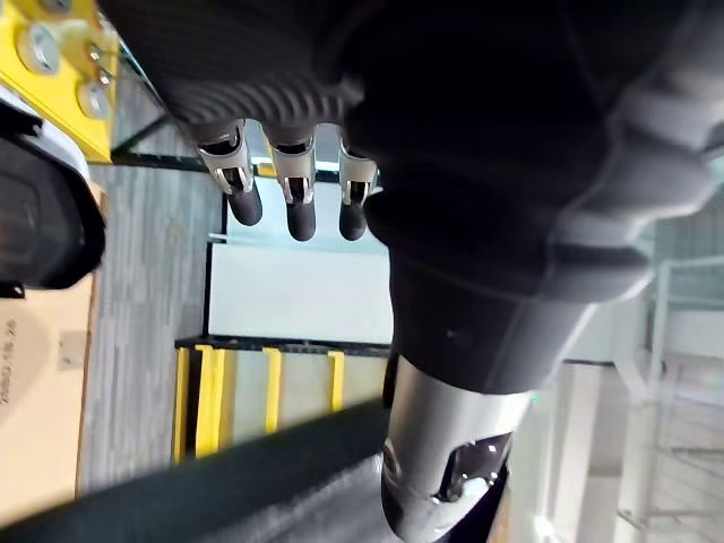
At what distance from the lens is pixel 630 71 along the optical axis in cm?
4.2

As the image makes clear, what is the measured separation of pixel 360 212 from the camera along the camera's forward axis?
17.8cm

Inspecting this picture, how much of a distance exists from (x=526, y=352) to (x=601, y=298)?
17 millimetres

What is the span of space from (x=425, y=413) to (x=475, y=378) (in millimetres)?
22

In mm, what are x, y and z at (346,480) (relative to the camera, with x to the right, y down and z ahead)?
(-8, 73, 127)

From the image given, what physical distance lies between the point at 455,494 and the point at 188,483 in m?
0.088

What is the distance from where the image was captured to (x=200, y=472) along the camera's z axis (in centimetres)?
11.9

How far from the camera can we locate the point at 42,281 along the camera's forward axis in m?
0.293

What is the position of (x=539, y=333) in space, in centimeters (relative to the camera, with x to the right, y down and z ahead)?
(3.4, 1.0, 6.7)

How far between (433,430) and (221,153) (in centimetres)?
12.4

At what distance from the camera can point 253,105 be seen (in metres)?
0.084

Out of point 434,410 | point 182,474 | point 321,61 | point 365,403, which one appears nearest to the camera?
point 321,61

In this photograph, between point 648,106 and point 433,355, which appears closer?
point 648,106

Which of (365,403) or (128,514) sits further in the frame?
(365,403)

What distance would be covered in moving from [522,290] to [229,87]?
0.075 metres

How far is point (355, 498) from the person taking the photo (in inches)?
5.17

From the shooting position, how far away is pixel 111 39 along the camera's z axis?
0.840 meters

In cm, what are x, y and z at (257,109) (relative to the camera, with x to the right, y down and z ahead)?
(-2.8, -4.4, 8.5)

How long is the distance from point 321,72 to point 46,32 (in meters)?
0.935

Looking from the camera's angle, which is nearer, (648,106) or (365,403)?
(648,106)

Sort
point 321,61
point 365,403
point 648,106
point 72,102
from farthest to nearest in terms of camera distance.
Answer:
point 72,102
point 365,403
point 321,61
point 648,106

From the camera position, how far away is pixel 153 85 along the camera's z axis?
77 mm

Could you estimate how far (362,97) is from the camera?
0.064 meters
